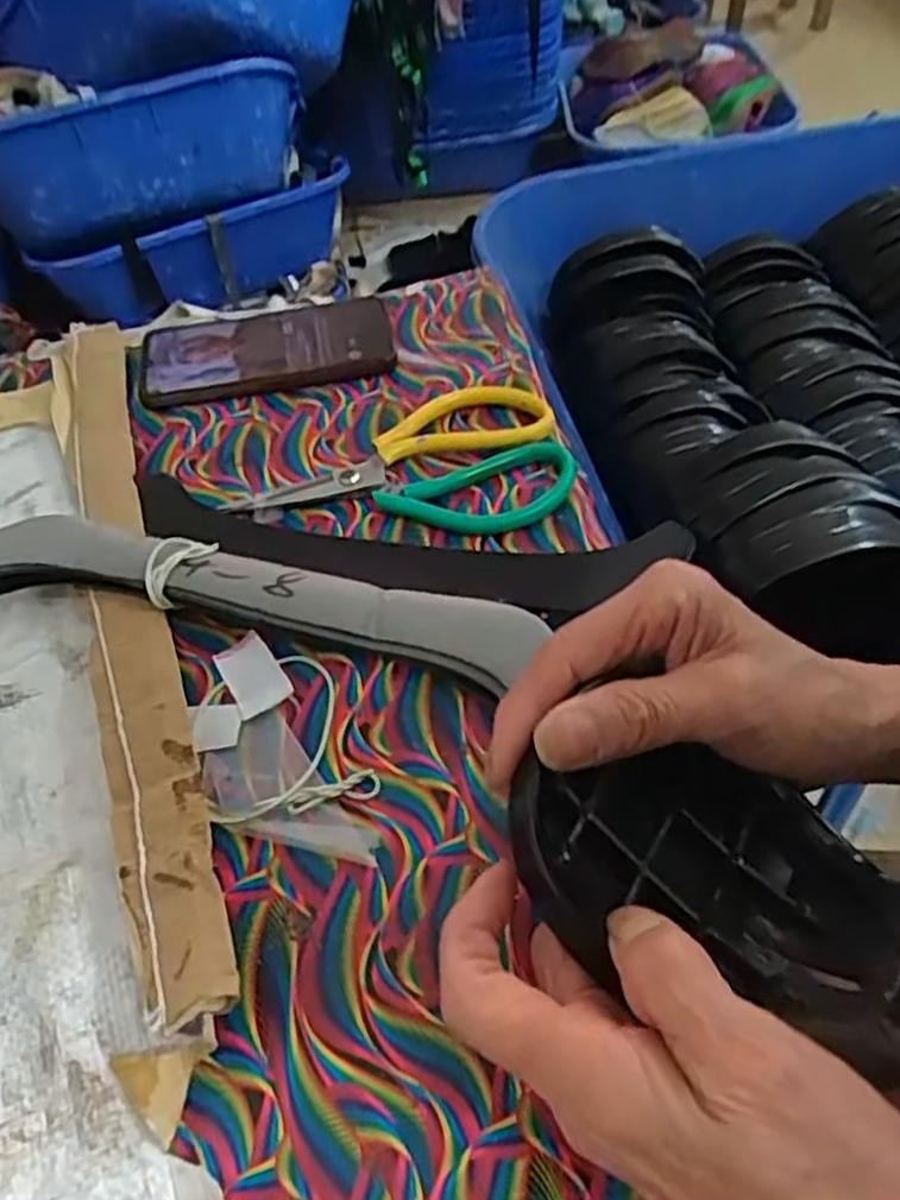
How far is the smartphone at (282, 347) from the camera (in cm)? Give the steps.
Edge pixels: (138, 374), (393, 334)
Physical size across the view: about 16.7 cm
Size in the image = sqrt((393 - 138)^2 + (374 - 334)^2) = 258 px
Focal length: about 830 px
Distance = focal length * physical size / size in the image = 830 * 16.7 / 258 = 53.7 cm
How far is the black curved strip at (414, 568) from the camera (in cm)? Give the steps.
Edge pixels: (142, 506), (689, 558)
Physical size across the view: about 28.0 cm
Size in the image = sqrt((689 - 142)^2 + (558 - 506)^2) = 549 px
Distance = focal length * physical size / size in the image = 830 * 28.0 / 549 = 42.3 cm
